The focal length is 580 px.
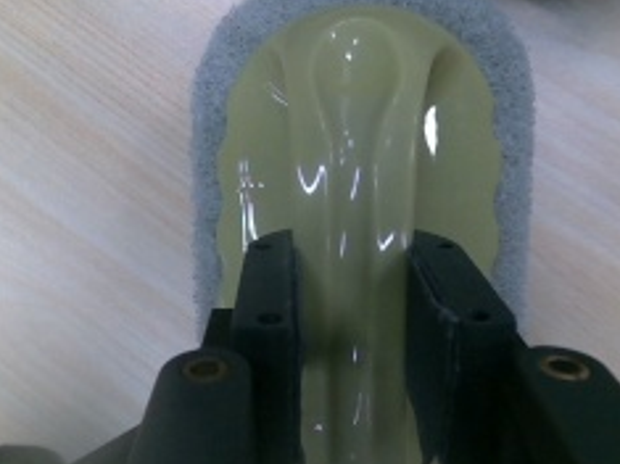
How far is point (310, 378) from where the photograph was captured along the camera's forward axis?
98 mm

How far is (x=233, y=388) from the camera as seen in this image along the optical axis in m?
0.067

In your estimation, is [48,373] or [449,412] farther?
[48,373]

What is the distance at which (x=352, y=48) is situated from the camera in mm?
99

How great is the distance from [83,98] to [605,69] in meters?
0.146

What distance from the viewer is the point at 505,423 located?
77mm

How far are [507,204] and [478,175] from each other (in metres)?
0.014

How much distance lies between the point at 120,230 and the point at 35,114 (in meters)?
0.042

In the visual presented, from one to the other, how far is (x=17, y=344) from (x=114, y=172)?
0.064 meters

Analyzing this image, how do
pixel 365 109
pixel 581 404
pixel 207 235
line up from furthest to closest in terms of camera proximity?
pixel 207 235, pixel 365 109, pixel 581 404

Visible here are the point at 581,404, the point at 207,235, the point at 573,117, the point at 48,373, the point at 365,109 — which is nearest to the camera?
the point at 581,404

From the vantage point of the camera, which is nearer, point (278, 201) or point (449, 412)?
point (449, 412)

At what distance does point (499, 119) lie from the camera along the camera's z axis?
0.453ft

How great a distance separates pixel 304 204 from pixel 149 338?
0.098 m

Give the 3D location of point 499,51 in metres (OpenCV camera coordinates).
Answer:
(0.045, -0.043, 0.138)

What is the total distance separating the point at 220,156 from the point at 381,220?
0.140ft

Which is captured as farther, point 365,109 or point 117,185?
point 117,185

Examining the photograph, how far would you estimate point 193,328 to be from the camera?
173mm

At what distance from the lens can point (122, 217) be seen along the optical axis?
17.0 centimetres

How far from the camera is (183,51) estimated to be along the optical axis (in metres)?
0.162

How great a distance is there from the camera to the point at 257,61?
0.374 ft

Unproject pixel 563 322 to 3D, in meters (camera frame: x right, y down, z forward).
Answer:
(0.073, 0.026, 0.166)

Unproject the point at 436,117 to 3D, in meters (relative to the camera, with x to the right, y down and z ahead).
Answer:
(0.027, -0.024, 0.123)
